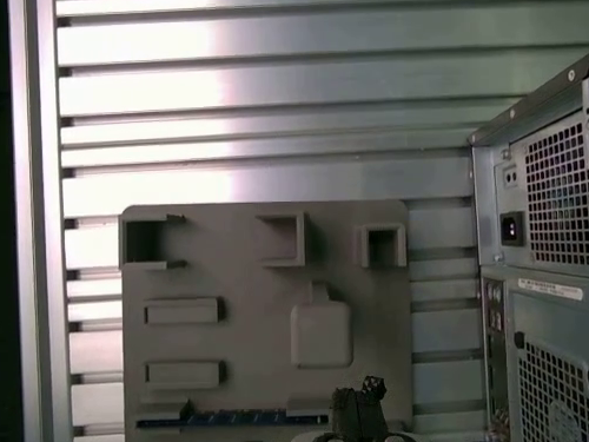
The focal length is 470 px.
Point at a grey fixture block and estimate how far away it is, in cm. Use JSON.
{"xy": [258, 291], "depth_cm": 35.4}
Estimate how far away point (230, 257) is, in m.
0.355
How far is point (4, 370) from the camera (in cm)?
115.4
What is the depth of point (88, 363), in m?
0.355
